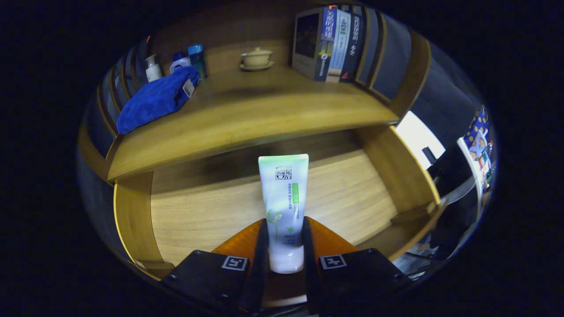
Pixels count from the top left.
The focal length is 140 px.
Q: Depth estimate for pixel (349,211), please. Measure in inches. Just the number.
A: 11.4
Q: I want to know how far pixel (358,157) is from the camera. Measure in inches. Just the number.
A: 14.0
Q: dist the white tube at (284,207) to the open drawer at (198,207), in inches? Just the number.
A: 10.8
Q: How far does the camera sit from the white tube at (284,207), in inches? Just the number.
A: 4.5
